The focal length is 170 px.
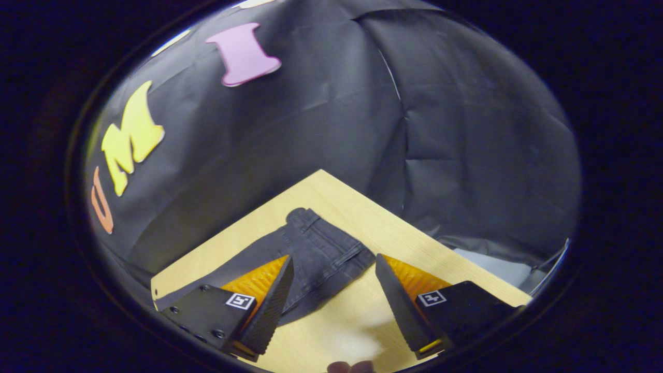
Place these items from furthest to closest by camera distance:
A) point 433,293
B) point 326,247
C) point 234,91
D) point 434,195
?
1. point 434,195
2. point 234,91
3. point 326,247
4. point 433,293

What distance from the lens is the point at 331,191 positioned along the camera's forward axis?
16.74 inches

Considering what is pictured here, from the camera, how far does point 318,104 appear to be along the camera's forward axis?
42.9 cm

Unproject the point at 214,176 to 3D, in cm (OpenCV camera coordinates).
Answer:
(-30.3, -4.1, 34.9)

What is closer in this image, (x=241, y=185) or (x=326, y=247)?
(x=326, y=247)

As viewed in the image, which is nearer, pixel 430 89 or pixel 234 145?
pixel 234 145

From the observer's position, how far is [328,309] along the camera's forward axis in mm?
187

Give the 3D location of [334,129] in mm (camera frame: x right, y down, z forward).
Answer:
(7, -215, 489)

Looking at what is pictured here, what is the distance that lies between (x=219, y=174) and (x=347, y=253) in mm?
369

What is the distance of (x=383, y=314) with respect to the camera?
0.507 ft

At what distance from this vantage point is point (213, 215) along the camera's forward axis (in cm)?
38.3

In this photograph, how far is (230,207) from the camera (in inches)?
16.15

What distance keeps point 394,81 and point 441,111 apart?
22.6 cm

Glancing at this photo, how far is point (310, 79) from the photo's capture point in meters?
0.37

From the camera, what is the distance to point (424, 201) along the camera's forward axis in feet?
2.48

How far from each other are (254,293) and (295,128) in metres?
0.44

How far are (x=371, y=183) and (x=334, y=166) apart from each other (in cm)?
18.4

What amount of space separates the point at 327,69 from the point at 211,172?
462 millimetres

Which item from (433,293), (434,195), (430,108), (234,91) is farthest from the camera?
(434,195)

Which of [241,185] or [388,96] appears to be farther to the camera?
[388,96]

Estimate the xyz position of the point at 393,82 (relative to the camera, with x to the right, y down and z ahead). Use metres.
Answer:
(0.238, -0.482, 0.492)

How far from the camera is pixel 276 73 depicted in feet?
1.04

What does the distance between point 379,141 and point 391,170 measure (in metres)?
0.17
